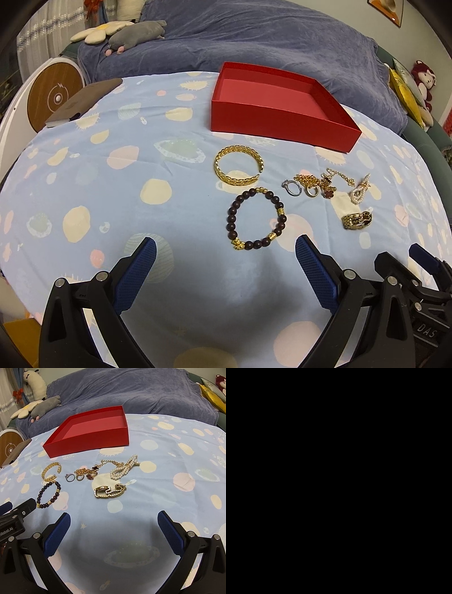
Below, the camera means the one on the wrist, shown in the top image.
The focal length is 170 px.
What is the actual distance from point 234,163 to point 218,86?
15.5cm

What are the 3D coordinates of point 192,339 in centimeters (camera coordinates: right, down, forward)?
(-2.8, 11.8, 9.9)

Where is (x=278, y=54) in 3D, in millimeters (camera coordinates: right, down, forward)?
(270, -712, 686)

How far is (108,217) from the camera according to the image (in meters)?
0.151

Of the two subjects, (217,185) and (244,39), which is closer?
(217,185)

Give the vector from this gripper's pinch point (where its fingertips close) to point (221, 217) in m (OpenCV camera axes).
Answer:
(-0.004, -0.009, 0.036)

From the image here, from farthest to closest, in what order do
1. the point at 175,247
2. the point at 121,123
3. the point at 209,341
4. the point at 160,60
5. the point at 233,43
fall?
the point at 233,43
the point at 160,60
the point at 121,123
the point at 175,247
the point at 209,341

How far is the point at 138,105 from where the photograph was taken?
0.272 m

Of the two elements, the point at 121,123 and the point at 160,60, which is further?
the point at 160,60

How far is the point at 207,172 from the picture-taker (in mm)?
196

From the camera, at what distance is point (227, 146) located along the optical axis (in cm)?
22.4

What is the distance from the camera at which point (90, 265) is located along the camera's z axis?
11.9cm

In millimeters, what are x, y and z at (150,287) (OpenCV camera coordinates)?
(-64, 82, 120)

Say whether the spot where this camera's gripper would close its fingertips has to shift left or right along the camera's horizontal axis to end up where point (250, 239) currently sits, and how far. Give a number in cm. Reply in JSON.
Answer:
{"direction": "right", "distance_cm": 2.1}

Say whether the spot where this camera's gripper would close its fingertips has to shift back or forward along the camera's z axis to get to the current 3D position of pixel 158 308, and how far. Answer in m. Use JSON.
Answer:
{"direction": "back", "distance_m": 0.019}

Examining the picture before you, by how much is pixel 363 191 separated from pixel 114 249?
0.311m

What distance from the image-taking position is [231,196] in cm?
18.1

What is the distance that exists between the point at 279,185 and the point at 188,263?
0.128 meters

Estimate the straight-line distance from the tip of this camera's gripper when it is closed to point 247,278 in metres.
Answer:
0.044

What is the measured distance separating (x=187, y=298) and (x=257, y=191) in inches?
4.94

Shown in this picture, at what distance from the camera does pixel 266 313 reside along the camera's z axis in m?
0.117

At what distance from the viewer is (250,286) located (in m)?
0.131

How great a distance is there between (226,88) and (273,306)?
38.7cm

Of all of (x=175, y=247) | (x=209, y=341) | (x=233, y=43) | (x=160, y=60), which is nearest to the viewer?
(x=209, y=341)

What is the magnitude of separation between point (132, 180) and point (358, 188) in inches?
11.58

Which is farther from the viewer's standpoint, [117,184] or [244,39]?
[244,39]

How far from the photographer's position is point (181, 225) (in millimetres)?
157
